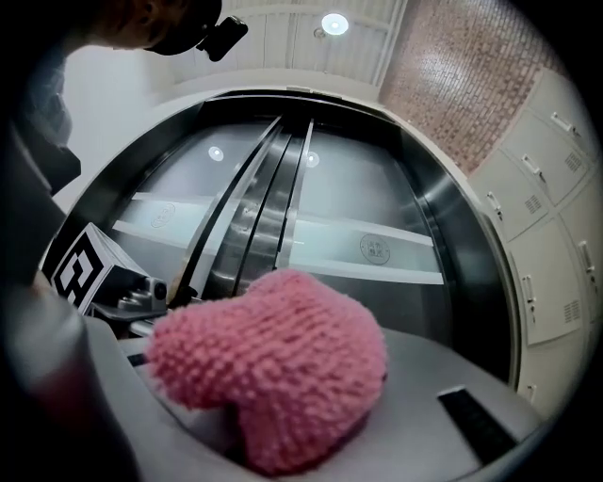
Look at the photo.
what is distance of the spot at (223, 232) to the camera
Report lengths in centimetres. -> Roughly 37.8 centimetres.
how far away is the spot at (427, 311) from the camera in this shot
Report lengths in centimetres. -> About 36.3 centimetres from the camera.
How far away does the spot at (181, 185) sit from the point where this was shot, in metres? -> It's about 0.453 metres away.
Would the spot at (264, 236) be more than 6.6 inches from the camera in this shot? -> yes
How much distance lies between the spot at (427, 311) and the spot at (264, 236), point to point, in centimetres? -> Around 59.0 centimetres, point to point.
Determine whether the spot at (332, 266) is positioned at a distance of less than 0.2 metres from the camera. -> no
